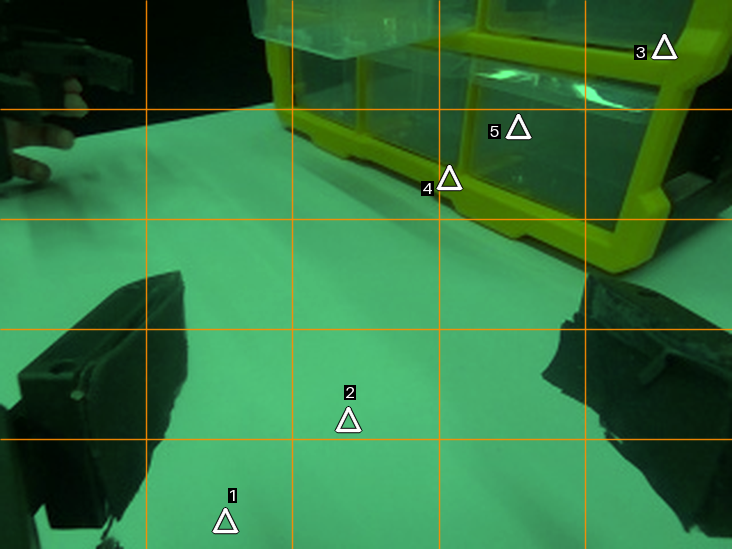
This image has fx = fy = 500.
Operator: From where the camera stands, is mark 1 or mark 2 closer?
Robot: mark 1
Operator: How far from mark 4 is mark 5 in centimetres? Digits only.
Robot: 6.3
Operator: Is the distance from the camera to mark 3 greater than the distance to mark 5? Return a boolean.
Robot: false
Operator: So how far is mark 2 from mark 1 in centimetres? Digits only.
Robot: 6.3
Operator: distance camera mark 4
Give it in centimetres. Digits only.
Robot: 36.8
